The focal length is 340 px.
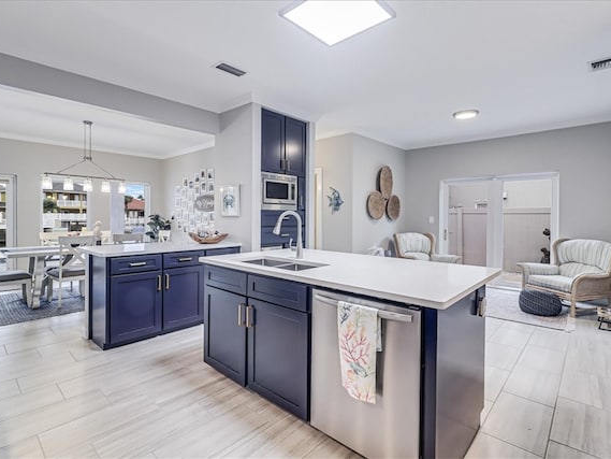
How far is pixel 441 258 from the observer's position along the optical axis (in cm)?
572

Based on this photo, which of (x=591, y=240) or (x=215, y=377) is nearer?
(x=215, y=377)

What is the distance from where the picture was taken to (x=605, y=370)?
279 centimetres

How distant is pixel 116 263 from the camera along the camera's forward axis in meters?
2.98

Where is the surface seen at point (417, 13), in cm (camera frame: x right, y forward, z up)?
(77, 235, 149)

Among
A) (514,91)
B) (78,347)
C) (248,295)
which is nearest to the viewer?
(248,295)

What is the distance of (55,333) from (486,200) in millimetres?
6528

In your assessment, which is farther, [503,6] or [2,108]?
[2,108]

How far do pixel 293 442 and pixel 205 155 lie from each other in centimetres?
597

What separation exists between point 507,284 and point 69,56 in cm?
673

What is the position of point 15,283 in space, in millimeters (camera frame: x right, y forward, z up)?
(-3687, 4141, -682)

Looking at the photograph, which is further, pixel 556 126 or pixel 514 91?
pixel 556 126

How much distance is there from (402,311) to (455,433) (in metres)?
0.71

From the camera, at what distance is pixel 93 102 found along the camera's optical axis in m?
3.26

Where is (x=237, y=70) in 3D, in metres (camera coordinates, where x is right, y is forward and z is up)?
(-0.66, 3.25, 1.54)

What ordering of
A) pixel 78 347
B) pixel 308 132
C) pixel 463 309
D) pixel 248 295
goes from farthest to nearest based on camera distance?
pixel 308 132, pixel 78 347, pixel 248 295, pixel 463 309

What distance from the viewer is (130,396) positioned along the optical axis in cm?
223

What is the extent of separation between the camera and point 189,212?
7.10 m

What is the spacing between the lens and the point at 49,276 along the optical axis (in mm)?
4347

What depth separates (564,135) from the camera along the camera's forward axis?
5.16m

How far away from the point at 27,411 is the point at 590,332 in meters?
5.05

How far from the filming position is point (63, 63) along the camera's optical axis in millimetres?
2974

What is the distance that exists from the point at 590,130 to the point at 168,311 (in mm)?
6102
